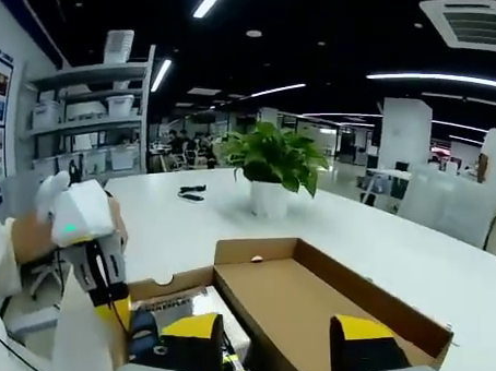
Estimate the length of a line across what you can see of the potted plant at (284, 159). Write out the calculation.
Physical size ≈ 24.5 cm
Opposite edges: (248, 179), (313, 144)
Apparent size = √((313 − 248)² + (179 − 144)²) = 74 px
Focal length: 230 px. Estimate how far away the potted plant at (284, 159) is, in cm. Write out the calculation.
Distance from the camera = focal length × physical size / apparent size = 230 × 24.5 / 74 = 76.1 cm
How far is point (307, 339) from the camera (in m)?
0.210
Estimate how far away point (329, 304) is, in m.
0.284
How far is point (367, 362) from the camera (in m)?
0.065
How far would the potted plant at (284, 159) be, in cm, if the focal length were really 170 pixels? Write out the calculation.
Distance from the camera = focal length × physical size / apparent size = 170 × 24.5 / 74 = 56.3 cm
